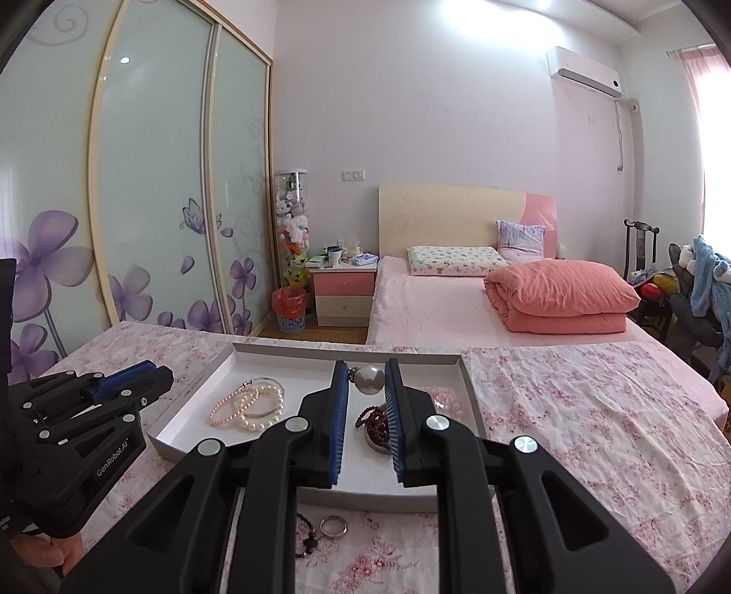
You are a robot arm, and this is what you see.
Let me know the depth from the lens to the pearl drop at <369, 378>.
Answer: 0.12 meters
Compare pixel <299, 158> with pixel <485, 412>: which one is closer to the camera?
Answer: Pixel <485, 412>
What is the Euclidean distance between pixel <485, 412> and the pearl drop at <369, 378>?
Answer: 0.24 meters
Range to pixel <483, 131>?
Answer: 1.88 meters
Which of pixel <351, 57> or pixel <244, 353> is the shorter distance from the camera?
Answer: Pixel <244, 353>
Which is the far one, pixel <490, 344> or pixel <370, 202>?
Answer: Pixel <370, 202>
